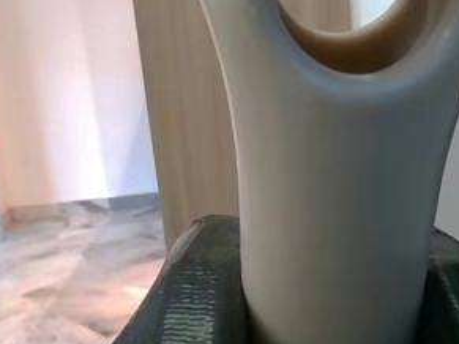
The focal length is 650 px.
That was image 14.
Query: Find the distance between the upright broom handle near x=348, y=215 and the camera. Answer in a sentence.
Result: Judging by eye, the upright broom handle near x=348, y=215 is 0.061 m from the camera.
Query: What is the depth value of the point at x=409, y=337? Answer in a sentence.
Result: The distance between the camera and the point at x=409, y=337 comes out to 0.069 m.
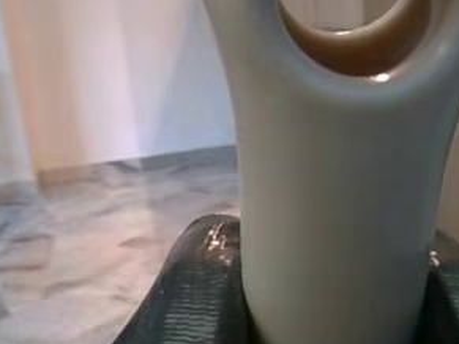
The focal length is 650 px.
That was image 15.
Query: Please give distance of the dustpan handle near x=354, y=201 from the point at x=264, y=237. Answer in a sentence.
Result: A straight line from the dustpan handle near x=354, y=201 to the point at x=264, y=237 would be 0.010 m long.
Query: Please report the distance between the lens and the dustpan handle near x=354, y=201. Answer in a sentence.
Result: The dustpan handle near x=354, y=201 appears at a camera distance of 0.061 m.
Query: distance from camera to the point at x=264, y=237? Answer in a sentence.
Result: In this image, the depth of the point at x=264, y=237 is roughly 0.065 m.
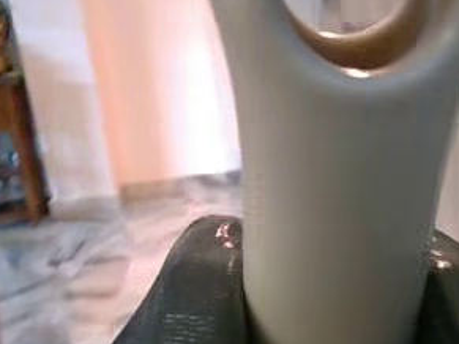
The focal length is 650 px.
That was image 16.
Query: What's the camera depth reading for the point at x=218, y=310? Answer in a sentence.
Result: From the viewpoint of this photo, the point at x=218, y=310 is 0.064 m away.
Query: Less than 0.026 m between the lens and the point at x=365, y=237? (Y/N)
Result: N
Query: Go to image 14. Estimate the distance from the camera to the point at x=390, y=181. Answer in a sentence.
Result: From the lens, the point at x=390, y=181 is about 0.061 m away.
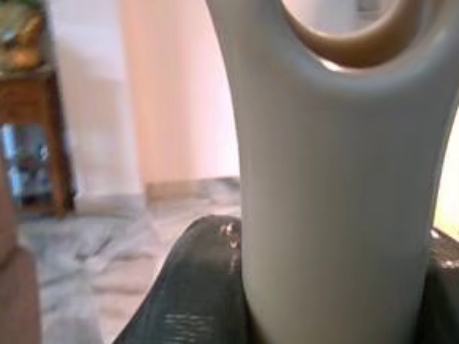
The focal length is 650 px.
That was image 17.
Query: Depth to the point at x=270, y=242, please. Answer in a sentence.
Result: The image puts the point at x=270, y=242 at a depth of 0.065 m.
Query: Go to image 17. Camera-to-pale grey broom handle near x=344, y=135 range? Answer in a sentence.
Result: Along the camera's viewing axis, the pale grey broom handle near x=344, y=135 is 0.060 m out.
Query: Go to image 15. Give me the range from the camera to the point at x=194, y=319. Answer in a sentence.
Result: The camera is separated from the point at x=194, y=319 by 0.064 m.
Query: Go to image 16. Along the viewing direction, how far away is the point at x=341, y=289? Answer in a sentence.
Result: The distance from the camera to the point at x=341, y=289 is 0.064 m.
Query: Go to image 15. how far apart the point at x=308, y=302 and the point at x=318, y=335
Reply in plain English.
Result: Straight-line distance, the point at x=308, y=302 to the point at x=318, y=335: 0.004 m.
